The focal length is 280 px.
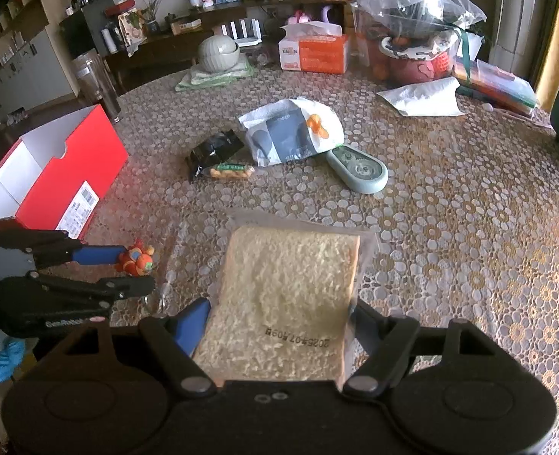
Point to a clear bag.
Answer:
(286,288)

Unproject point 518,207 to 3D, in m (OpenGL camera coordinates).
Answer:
(0.299, 0.028, -0.263)

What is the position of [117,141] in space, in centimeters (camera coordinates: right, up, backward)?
(-25.1, 13.6, -37.6)

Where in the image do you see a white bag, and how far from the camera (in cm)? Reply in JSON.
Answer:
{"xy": [290, 132], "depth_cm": 32.0}

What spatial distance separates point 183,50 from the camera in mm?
1705

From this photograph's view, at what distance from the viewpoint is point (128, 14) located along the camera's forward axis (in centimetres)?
157.4

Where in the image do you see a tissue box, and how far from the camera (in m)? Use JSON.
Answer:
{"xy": [317, 54], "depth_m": 0.468}

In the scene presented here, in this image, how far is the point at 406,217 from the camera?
0.899ft

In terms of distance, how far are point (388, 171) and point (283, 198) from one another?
5.10 inches

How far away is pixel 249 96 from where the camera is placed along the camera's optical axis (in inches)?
18.46

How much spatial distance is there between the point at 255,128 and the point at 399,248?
21.4cm

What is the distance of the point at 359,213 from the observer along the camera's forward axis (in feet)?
0.933

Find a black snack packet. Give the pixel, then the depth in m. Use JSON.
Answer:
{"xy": [214, 153], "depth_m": 0.331}

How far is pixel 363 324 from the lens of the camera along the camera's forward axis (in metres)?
0.112

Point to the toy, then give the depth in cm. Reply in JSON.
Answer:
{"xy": [138, 259], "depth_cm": 23.6}

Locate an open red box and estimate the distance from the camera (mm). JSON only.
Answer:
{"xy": [70, 178], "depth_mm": 291}

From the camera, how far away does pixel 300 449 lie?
38 mm

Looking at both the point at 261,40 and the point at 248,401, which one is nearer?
the point at 248,401

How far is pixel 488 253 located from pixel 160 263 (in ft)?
1.122

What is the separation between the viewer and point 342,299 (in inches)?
4.99

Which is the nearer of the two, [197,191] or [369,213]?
[369,213]

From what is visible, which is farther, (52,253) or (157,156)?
(157,156)

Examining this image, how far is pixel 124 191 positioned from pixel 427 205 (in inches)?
15.26
